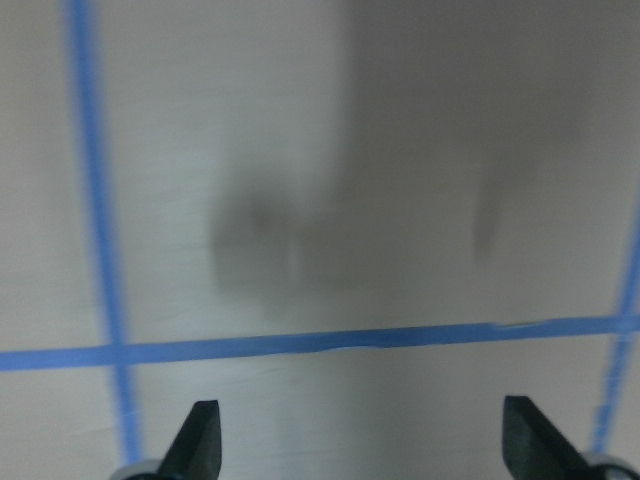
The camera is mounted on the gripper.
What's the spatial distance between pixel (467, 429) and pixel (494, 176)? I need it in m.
0.132 m or so.

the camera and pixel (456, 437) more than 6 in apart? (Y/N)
Y

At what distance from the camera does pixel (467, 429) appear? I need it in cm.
Its depth is about 24.0 cm.

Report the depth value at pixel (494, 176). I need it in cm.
20.0 cm from the camera.

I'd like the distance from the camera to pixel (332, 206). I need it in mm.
Depth: 200 mm.

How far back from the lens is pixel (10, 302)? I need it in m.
It's about 0.205 m away.

